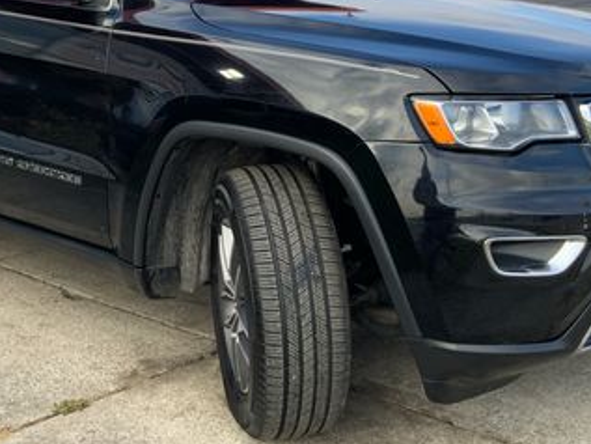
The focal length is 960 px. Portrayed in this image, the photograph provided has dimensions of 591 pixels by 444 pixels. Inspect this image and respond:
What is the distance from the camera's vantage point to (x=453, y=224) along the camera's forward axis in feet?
7.84

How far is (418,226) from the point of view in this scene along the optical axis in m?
2.43

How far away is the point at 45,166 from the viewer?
3.35 m

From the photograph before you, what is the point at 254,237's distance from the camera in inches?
106

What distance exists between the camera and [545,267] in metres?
2.42

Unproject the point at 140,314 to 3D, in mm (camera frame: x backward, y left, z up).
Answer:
(-4038, 650, -387)

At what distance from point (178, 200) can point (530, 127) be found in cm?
124

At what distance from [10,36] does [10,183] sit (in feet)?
1.78

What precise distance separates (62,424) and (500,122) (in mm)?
1653

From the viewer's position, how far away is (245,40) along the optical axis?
9.05ft

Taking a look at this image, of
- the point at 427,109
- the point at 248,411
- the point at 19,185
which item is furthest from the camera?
the point at 19,185

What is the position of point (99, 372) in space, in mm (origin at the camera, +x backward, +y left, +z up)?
(-3451, 702, -538)

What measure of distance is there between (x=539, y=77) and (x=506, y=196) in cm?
33

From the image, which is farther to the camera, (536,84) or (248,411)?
(248,411)

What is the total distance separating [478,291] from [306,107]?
66 centimetres

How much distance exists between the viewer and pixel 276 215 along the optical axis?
2686mm

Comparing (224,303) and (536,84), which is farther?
(224,303)

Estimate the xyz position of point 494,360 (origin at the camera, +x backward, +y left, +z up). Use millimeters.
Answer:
(-2504, -508, -353)

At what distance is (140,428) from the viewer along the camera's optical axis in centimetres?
303

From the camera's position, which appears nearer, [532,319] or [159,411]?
[532,319]

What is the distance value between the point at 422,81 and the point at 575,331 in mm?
752

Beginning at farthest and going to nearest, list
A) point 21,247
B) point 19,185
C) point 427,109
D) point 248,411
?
1. point 21,247
2. point 19,185
3. point 248,411
4. point 427,109

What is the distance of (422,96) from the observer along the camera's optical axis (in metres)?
2.44
